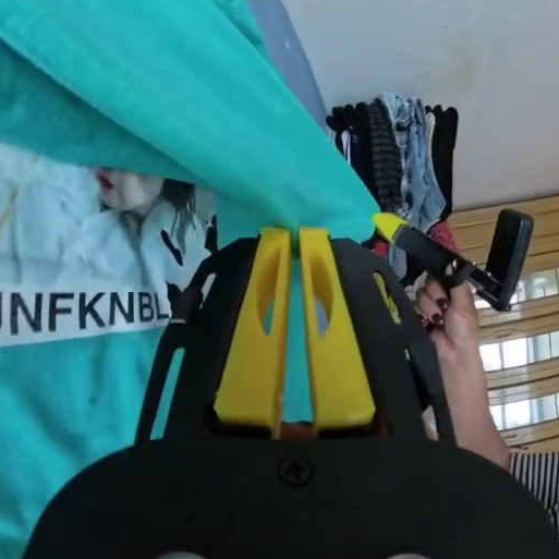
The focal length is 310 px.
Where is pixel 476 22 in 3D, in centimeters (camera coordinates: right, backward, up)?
(60.8, -59.8, 77.3)

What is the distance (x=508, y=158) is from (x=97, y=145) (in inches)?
74.93

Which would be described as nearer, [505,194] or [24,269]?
[24,269]

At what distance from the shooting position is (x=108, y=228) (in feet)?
0.60

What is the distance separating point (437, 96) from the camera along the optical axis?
3.092ft

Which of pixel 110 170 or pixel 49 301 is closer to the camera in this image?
pixel 49 301

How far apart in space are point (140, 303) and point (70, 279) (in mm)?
57

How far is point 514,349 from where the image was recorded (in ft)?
5.59

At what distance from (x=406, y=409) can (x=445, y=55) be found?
115.5 cm

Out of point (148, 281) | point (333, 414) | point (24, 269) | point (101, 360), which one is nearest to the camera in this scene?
point (333, 414)

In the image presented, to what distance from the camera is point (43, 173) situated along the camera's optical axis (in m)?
0.14

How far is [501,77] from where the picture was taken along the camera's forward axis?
79.9 cm

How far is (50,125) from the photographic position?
0.14 m

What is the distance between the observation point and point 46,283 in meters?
0.14

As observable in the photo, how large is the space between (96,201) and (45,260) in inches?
2.15

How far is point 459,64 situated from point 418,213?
581 millimetres

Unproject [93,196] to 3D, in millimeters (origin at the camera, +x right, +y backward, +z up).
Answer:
(-121, -172, 50)

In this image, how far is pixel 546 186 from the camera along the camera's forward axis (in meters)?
1.61

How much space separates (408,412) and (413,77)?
46.19 inches

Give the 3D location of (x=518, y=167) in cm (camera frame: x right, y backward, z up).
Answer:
(142.7, -140.1, 63.1)

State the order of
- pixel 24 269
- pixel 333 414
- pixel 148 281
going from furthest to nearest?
1. pixel 148 281
2. pixel 24 269
3. pixel 333 414

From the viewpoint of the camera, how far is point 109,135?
174mm

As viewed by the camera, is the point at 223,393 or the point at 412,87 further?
the point at 412,87
